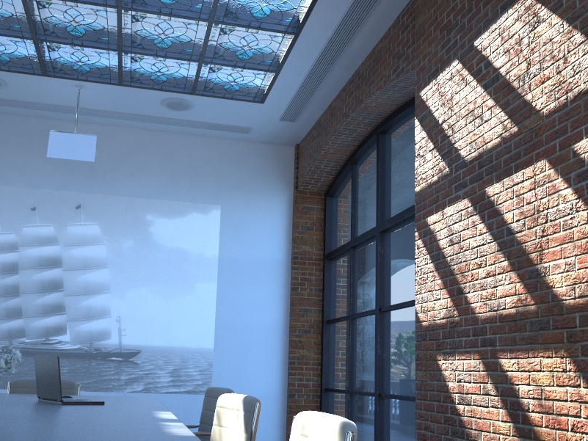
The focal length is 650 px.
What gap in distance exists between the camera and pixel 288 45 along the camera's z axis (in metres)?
6.10

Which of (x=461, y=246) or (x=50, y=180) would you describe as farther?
(x=50, y=180)

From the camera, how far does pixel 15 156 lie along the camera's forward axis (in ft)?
25.4

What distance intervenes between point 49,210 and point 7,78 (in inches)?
63.2

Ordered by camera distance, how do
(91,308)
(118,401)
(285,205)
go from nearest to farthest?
(118,401) < (91,308) < (285,205)

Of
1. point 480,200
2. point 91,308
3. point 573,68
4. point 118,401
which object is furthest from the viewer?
point 91,308

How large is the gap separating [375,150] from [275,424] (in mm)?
3499

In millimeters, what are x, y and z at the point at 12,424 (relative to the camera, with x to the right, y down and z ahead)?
(-1058, 766, 2373)

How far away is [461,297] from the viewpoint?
13.1 ft

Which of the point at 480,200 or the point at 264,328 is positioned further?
the point at 264,328

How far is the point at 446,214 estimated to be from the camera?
4296 millimetres

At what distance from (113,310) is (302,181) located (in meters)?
2.80

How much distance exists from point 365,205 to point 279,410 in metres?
2.76

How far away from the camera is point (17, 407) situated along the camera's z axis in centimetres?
332

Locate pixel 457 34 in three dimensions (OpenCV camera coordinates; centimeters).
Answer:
(107, -122, 440)

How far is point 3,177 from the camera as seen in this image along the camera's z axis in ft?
25.1

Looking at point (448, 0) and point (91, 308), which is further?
point (91, 308)

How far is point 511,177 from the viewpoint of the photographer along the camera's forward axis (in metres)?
3.61

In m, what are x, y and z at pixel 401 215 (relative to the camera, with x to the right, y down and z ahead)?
(1.00, -0.04, 6.07)

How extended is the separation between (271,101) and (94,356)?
3582 mm

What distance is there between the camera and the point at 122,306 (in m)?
7.68

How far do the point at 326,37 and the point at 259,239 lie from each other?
3102mm

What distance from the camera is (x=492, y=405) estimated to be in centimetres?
355
